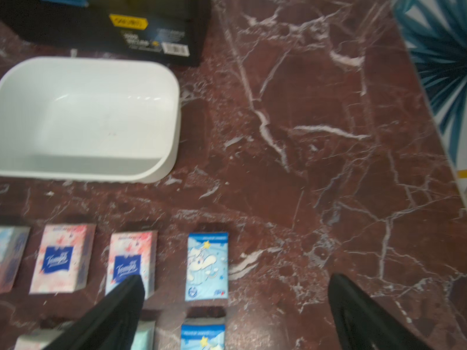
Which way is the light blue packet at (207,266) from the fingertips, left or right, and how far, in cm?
Just about 3.7 cm left.
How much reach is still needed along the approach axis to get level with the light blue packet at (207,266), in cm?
11.1 cm forward.
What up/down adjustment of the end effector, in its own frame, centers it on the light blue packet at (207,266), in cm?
You'd move 12.4 cm down.
